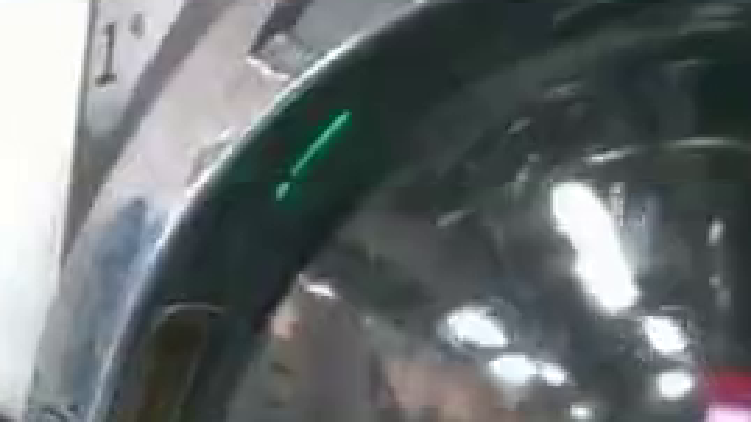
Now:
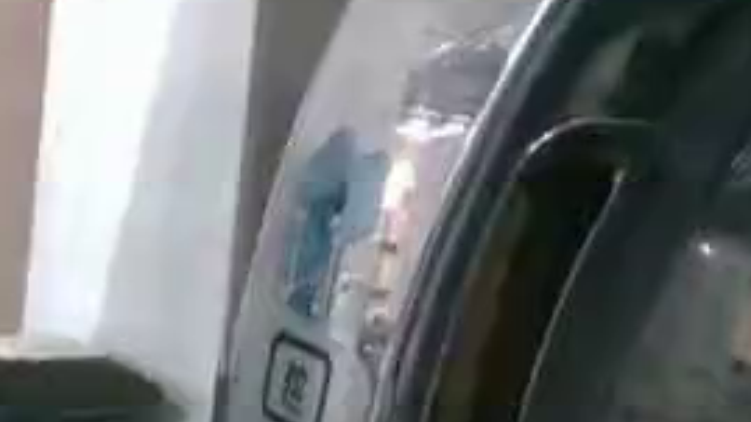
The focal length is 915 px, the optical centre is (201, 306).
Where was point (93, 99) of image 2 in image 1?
out of view
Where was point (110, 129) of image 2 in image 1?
out of view
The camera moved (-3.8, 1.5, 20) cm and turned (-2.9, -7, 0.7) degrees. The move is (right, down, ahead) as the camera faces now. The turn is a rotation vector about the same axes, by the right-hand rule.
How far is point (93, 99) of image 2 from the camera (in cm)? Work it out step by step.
Same point in image 1: out of view, so can't triangulate
Depth by eye ≈ 185.0 cm
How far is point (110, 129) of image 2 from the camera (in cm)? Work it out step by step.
Same point in image 1: out of view, so can't triangulate
Depth by eye ≈ 180.6 cm
